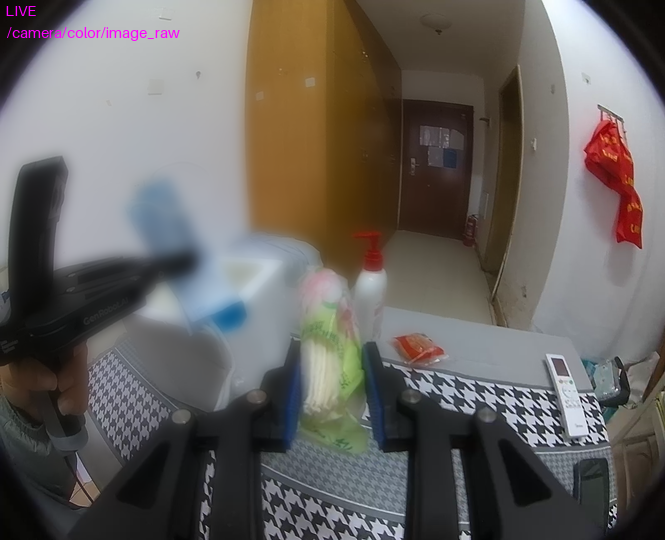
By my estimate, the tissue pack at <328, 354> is 9.5 cm from the camera.
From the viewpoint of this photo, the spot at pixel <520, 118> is 124.6 cm away.
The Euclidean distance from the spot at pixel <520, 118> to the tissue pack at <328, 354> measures 226.9 cm.
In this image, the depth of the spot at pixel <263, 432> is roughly 6.4 cm.
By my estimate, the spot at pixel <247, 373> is 26.0 cm from the camera.
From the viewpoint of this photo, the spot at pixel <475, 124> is 260.7 cm away.
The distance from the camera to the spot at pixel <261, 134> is 135.6 cm.
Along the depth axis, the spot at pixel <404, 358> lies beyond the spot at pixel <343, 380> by 30.3 cm.
